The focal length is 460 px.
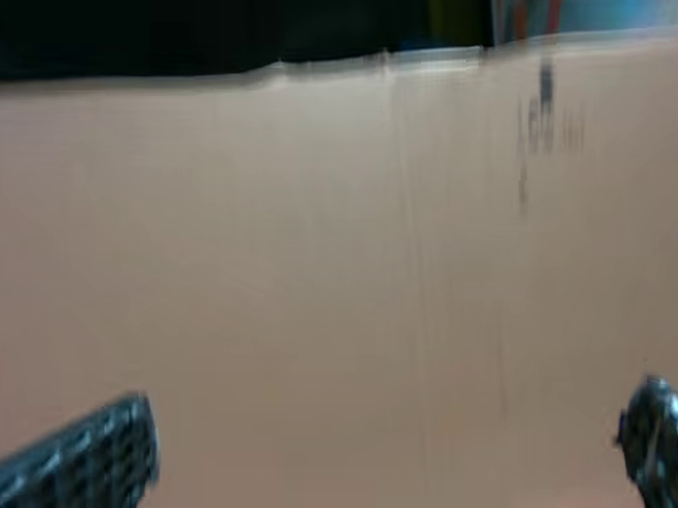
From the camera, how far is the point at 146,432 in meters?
0.095

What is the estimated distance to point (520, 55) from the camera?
2.167 feet

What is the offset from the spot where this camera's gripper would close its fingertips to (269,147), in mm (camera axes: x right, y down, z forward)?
(-104, -184, 562)

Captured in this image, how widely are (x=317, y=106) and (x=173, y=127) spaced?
19.8cm

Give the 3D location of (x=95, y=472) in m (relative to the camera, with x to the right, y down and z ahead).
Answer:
(-0.040, 0.036, 0.078)

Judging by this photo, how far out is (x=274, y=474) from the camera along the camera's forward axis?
744mm

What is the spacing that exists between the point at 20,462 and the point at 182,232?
2.063ft

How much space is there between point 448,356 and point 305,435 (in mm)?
261

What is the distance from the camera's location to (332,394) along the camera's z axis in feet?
2.392

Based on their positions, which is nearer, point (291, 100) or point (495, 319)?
point (291, 100)

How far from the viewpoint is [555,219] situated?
0.709 metres

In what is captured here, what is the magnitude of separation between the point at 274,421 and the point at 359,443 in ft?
0.470

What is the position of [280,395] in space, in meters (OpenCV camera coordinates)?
(-0.090, 0.221, 0.722)

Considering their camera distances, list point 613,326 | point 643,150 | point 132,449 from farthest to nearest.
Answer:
point 613,326 > point 643,150 > point 132,449

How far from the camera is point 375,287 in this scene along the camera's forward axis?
2.311 ft

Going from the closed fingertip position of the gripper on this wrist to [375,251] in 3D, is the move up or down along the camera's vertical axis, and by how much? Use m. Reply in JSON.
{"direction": "up", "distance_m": 0.037}

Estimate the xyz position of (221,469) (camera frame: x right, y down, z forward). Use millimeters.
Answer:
(-184, 338, 734)

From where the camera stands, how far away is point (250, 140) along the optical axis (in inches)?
25.73

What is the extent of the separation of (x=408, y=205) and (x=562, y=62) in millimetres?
319

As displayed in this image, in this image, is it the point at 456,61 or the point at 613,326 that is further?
the point at 613,326

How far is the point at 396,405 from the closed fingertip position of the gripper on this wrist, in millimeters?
687

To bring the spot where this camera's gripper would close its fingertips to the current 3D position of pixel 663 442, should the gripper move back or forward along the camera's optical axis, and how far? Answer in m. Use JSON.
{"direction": "back", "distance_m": 0.019}

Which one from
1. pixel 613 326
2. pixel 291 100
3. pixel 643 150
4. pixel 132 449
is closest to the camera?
pixel 132 449

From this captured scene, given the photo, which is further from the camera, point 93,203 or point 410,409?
point 410,409

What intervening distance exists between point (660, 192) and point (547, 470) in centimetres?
52.1

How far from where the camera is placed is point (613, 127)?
69.0cm

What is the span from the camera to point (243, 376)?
2.335ft
